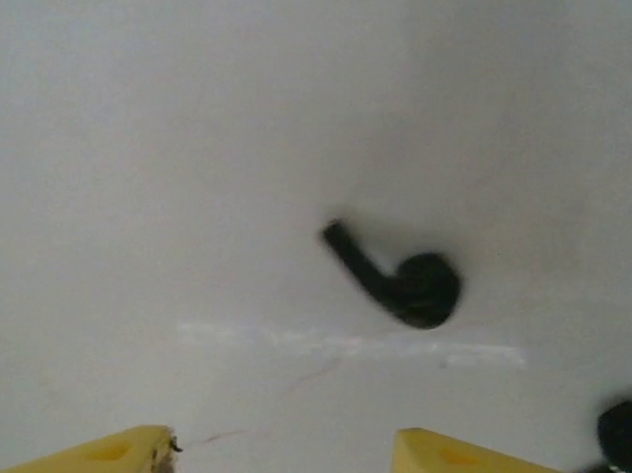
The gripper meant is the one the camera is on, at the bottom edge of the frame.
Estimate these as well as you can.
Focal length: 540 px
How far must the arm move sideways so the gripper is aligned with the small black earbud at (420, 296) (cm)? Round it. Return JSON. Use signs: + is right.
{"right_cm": 3}
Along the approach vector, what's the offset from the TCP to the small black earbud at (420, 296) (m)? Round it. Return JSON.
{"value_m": 0.03}
